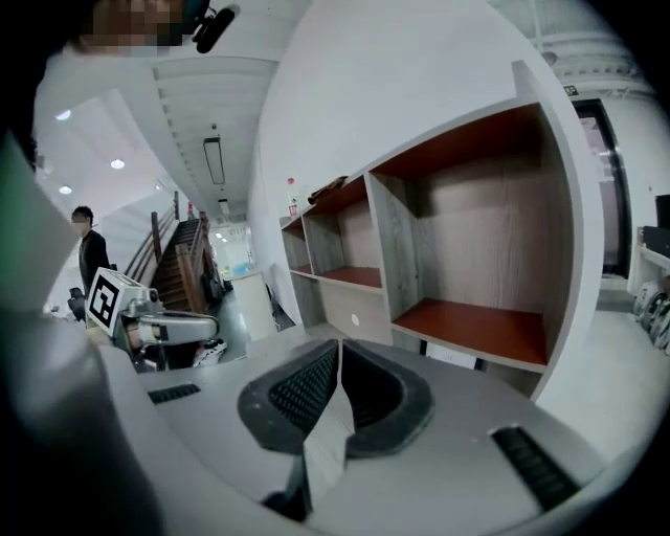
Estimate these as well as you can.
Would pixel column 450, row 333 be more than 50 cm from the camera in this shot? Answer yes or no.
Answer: No
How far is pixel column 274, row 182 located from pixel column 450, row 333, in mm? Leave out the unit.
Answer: 1440
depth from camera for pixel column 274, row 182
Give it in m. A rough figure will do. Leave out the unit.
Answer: 1.19
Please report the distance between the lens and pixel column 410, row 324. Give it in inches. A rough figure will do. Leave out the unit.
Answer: 10
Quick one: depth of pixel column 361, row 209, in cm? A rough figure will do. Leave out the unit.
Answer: 46
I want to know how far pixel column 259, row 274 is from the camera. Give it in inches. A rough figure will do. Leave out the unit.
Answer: 58
